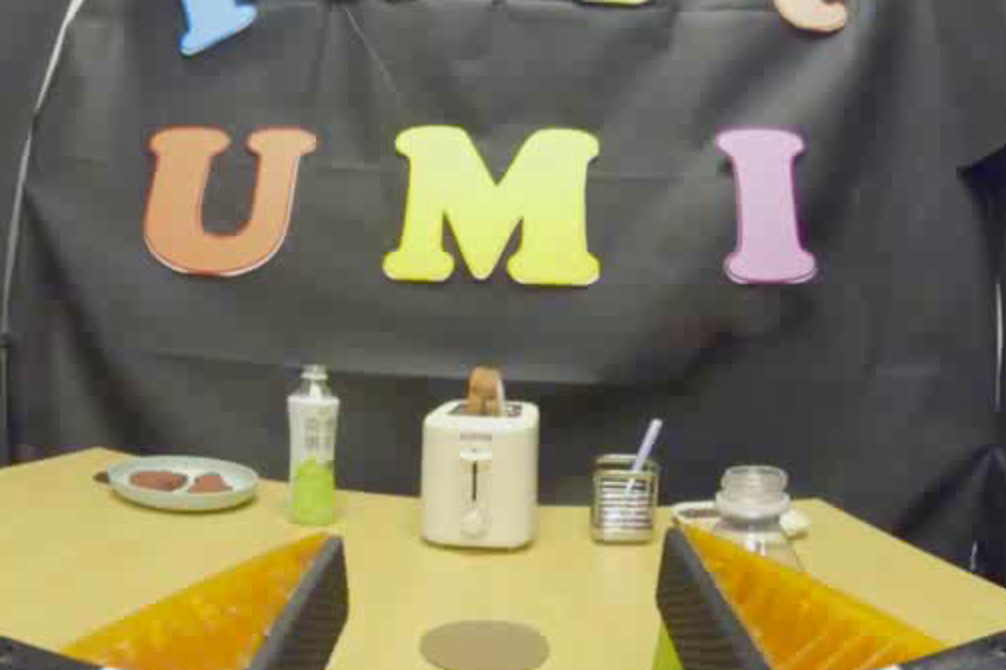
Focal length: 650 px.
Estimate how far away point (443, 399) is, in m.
0.97
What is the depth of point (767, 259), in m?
0.98
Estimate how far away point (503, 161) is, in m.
1.05
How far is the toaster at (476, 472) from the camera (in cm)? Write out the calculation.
Physical span: about 12.1 cm
Opposite edges: (423, 472), (537, 474)
Span in pixels = sqrt((537 - 423)^2 + (474 - 472)^2) = 114 px
Depth = focal length * physical span / span in pixels = 650 * 12.1 / 114 = 69.0 cm
